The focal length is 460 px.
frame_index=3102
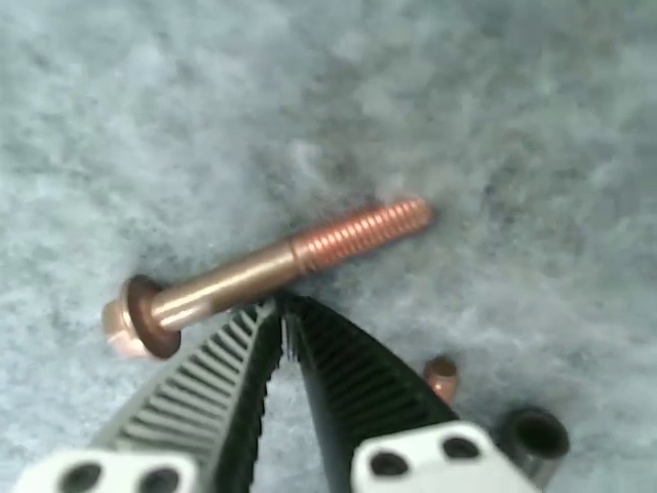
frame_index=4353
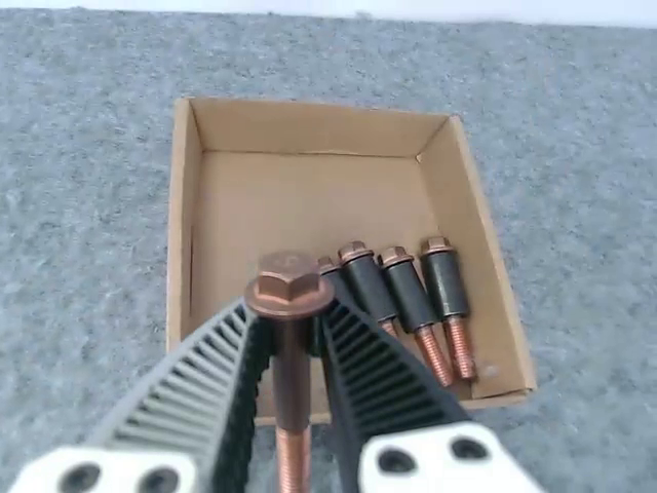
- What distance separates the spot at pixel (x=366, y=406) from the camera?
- 84 millimeters.
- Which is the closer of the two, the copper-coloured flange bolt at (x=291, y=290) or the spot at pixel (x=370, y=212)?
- The copper-coloured flange bolt at (x=291, y=290).
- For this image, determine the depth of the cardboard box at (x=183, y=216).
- 199 millimeters.
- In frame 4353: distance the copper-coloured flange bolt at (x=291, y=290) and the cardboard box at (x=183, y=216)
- 111 millimeters.
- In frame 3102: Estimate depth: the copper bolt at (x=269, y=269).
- 115 millimeters.
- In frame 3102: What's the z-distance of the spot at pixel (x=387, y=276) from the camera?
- 122 millimeters.
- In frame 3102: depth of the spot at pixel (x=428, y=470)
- 71 millimeters.
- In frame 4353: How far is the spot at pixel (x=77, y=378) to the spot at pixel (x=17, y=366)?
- 25 millimeters.
